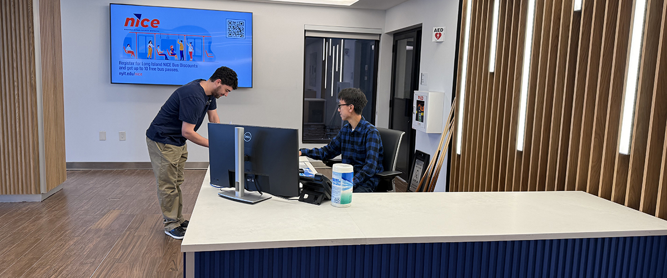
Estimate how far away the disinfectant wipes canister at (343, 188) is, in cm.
215.0
